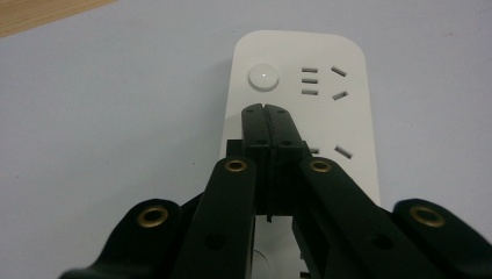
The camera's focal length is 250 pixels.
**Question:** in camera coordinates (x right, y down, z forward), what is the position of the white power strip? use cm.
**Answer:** 2.6, -3.4, 12.8

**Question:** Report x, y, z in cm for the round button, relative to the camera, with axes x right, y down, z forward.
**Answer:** 0.9, -3.3, 12.6

